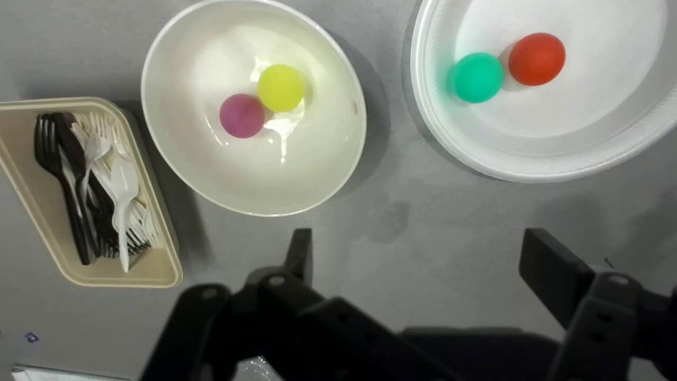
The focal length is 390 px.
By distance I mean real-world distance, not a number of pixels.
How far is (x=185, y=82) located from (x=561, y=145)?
337mm

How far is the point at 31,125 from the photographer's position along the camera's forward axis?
0.415m

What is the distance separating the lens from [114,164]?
0.425 m

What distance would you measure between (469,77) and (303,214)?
8.89 inches

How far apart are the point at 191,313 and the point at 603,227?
1.383 ft

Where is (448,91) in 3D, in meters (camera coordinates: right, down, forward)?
(0.095, -0.088, 0.339)

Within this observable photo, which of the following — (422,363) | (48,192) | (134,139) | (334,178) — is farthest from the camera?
(48,192)

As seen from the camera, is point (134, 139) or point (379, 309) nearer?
point (134, 139)

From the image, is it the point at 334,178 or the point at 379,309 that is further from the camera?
the point at 379,309

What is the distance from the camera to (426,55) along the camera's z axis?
31.7 cm

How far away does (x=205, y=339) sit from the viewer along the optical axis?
9.1cm

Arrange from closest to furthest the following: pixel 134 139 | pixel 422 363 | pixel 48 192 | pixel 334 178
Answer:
pixel 422 363
pixel 334 178
pixel 134 139
pixel 48 192

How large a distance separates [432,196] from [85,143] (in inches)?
14.71

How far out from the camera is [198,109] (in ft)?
1.192

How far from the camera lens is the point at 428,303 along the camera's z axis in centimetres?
48.0

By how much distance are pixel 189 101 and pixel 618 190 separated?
41.2 centimetres

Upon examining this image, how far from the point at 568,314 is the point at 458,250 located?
0.312 meters

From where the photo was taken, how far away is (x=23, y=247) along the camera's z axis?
1.738 ft

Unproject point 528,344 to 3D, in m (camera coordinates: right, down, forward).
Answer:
(0.044, 0.036, 0.091)

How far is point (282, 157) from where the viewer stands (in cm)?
38.1

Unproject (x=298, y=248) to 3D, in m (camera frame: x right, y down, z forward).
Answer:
(-0.015, 0.020, 0.137)

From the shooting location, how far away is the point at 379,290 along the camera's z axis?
481 millimetres

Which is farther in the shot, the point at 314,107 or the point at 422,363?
the point at 314,107
